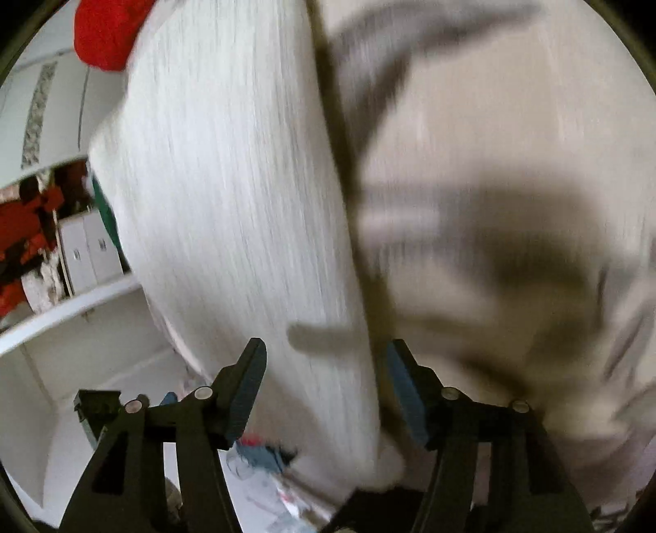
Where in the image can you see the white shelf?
[69,311]

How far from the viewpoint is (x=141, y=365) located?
200.5 cm

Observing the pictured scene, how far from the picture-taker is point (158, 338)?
2.264m
